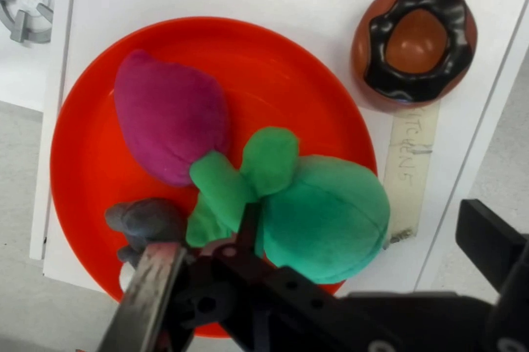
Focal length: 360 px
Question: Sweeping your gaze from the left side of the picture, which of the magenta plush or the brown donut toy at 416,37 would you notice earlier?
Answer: The magenta plush.

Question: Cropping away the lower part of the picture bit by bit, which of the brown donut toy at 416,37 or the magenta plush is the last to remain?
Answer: The brown donut toy.

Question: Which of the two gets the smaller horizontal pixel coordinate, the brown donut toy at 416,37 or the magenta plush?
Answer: The magenta plush.

